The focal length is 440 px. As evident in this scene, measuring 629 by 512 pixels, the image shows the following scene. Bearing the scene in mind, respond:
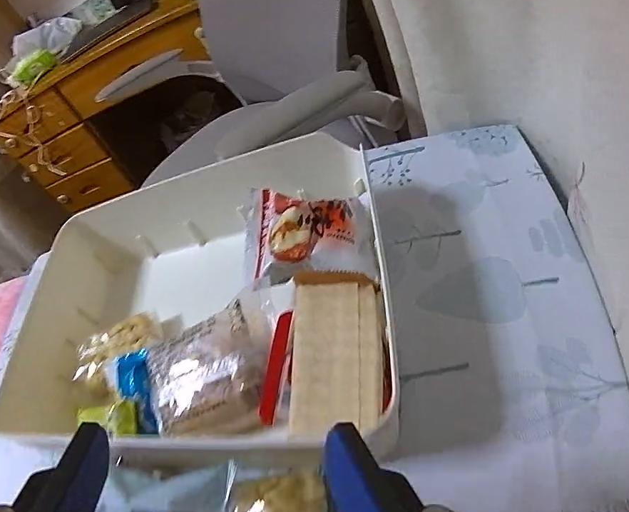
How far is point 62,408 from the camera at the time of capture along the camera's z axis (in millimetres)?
334

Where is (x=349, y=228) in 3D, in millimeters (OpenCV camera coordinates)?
(27, -22, 337)

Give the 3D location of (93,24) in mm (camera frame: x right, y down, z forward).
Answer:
(-750, -898, 1315)

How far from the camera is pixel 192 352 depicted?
28.6 cm

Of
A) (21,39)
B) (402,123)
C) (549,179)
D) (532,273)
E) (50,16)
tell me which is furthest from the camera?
(50,16)

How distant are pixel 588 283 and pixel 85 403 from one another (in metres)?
0.444

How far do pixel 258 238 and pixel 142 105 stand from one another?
1363mm

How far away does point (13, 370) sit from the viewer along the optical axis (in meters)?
0.300

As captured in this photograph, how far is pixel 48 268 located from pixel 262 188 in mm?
223

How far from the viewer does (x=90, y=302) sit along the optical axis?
0.413 m

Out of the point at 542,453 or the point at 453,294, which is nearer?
the point at 542,453

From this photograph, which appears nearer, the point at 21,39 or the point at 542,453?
the point at 542,453

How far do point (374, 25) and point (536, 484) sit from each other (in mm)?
638

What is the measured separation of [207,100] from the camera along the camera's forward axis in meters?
1.564

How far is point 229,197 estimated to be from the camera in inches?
15.72

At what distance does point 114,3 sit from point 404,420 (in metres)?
1.518

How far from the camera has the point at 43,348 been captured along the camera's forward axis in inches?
13.29

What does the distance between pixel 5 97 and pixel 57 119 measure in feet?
0.741

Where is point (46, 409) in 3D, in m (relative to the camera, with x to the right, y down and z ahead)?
(-0.234, 0.134, 0.317)

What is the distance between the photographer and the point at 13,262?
1459 millimetres

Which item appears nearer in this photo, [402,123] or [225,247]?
[225,247]

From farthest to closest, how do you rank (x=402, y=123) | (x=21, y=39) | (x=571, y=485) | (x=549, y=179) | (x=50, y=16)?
(x=50, y=16)
(x=21, y=39)
(x=402, y=123)
(x=549, y=179)
(x=571, y=485)

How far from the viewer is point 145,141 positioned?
4.761 feet
